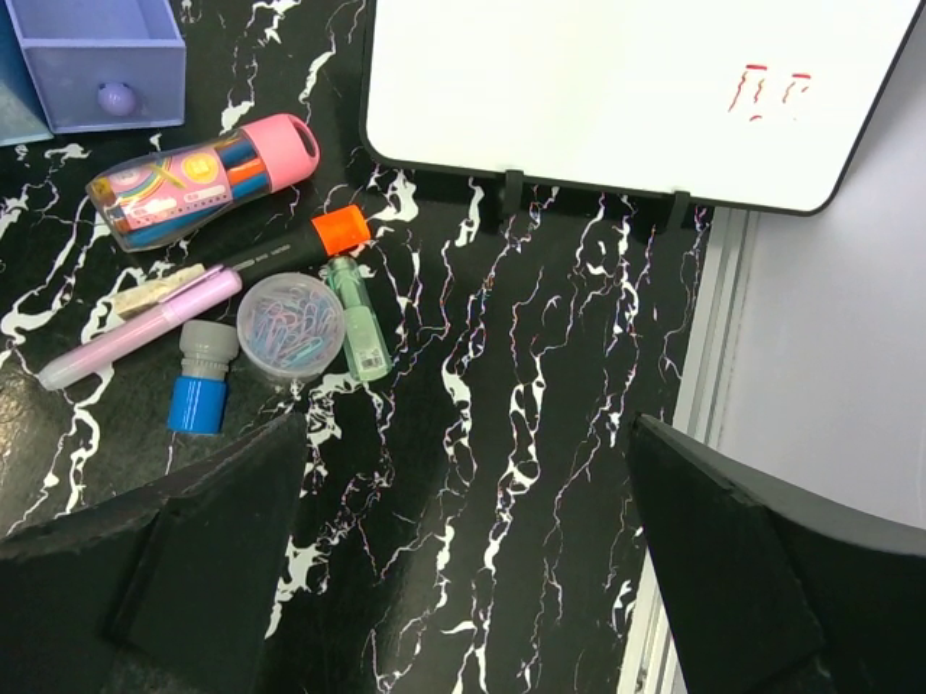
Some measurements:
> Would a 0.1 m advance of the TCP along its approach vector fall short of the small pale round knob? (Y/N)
Y
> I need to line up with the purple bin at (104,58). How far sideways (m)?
0.190 m to the left
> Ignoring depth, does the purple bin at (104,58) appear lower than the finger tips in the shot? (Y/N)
N
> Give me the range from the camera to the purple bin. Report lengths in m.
0.297 m
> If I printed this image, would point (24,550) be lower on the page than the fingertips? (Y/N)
Y
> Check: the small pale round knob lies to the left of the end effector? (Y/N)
Y
